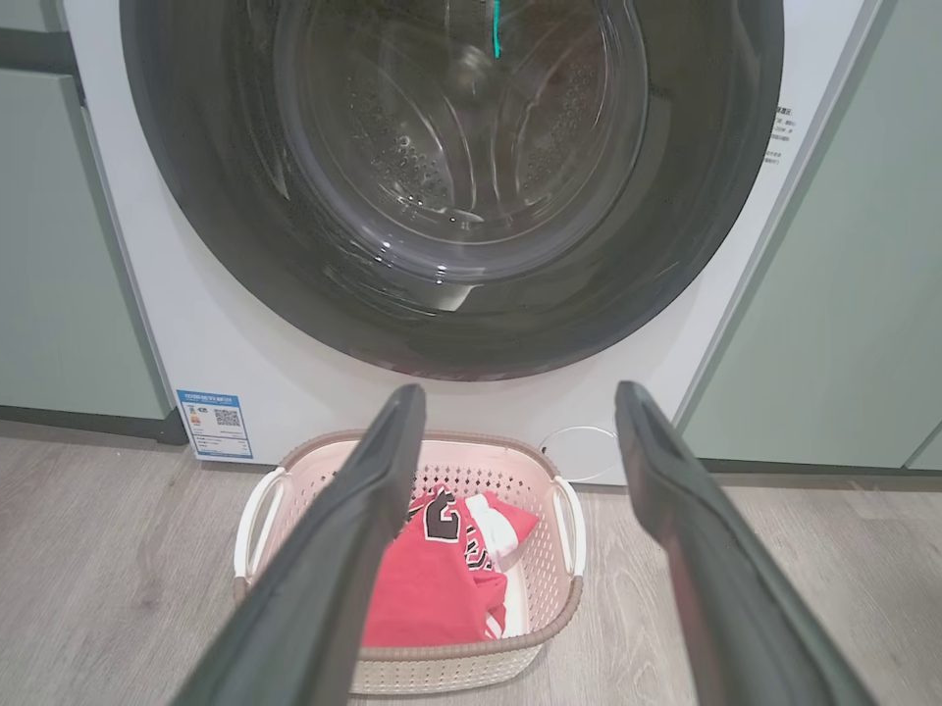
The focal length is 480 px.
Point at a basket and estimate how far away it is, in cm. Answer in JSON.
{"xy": [574, 579], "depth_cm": 43.9}
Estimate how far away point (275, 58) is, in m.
0.368
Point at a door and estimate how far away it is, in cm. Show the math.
Pixel: (692, 244)
Edges: (170, 190), (750, 190)
Apparent size = 750 − 170 = 580 px
Actual size ≈ 48.2 cm
Depth = focal length × actual size / apparent size = 480 × 48.2 / 580 = 39.9 cm
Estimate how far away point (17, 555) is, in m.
0.507
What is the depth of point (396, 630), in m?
0.446
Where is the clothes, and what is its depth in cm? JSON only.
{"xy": [427, 589], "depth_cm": 44.1}
